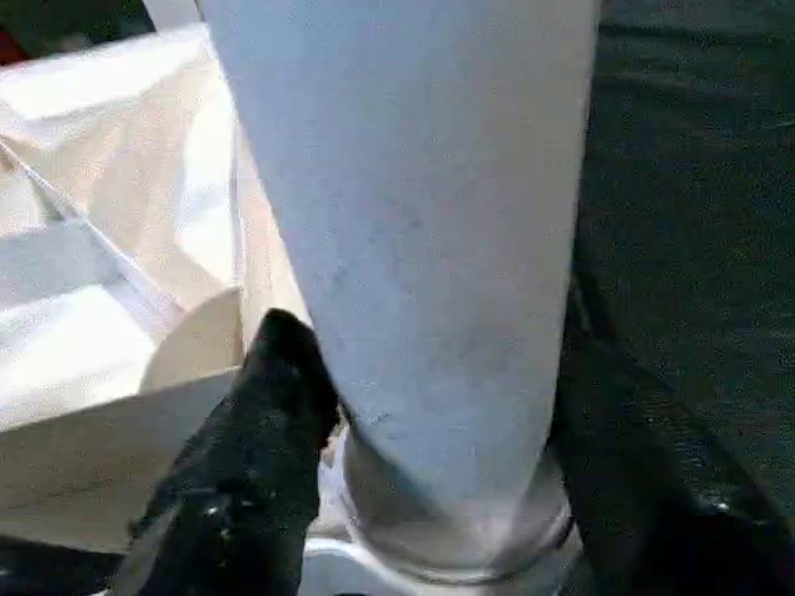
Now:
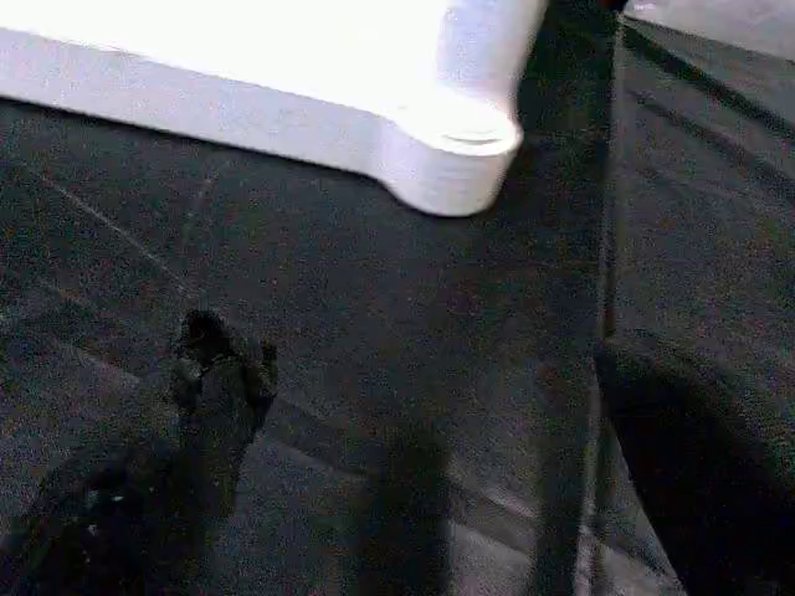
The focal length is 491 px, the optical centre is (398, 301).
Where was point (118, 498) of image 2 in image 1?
on the gripper
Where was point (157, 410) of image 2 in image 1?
on the gripper
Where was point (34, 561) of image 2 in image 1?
on the gripper
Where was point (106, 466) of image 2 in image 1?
on the gripper
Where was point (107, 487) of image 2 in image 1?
on the gripper
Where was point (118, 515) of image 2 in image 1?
on the gripper
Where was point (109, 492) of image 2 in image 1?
on the gripper
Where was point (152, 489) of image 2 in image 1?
on the gripper
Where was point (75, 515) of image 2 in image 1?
on the gripper
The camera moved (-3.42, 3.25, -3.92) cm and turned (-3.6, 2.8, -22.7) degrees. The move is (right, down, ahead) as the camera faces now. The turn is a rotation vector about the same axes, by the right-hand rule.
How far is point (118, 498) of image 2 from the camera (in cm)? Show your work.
Same point in image 1: it moves with the camera, so can't triangulate
Depth ≈ 5.5 cm
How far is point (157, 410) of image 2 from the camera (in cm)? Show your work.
Same point in image 1: it moves with the camera, so can't triangulate
Depth ≈ 6.5 cm
